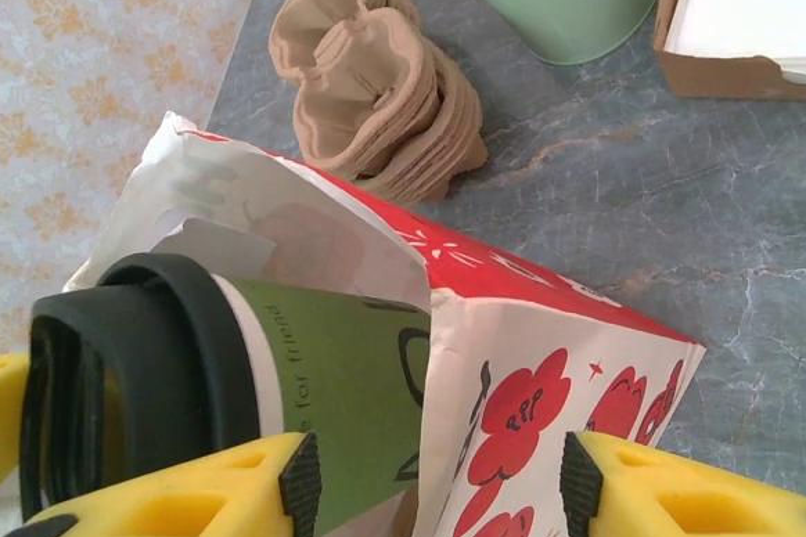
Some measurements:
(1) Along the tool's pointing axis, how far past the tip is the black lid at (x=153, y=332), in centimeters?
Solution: It's 2.4 centimeters.
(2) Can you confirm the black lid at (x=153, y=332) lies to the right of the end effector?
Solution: no
